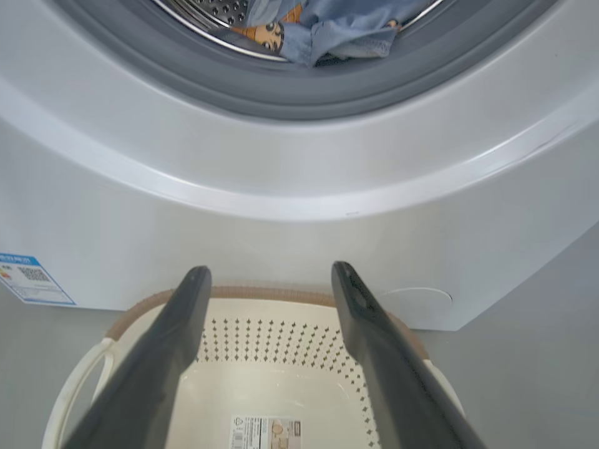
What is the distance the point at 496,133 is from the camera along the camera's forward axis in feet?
0.724

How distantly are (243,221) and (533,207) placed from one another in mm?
240

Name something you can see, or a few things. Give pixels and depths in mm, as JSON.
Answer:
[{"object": "washing machine", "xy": [281, 206], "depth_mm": 256}, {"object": "blue-edged label", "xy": [23, 276], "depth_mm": 299}]

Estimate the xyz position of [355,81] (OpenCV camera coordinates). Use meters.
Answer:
(0.035, -0.090, 0.191)

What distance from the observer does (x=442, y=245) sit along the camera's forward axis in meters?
0.296

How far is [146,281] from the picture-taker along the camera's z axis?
31.9 cm

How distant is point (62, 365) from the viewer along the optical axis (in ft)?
1.187

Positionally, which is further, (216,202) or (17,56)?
(216,202)

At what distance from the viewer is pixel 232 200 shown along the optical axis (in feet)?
0.818

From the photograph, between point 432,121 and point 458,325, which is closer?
point 432,121

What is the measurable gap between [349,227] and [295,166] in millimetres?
72

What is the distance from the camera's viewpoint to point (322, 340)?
359 millimetres

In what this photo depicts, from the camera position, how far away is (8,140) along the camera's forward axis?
182 mm

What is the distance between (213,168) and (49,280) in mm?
237

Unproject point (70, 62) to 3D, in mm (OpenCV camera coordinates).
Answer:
(-138, -98, 170)

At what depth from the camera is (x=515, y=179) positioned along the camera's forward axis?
0.236 m

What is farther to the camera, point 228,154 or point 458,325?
point 458,325

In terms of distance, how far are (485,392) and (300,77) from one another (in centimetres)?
46.0
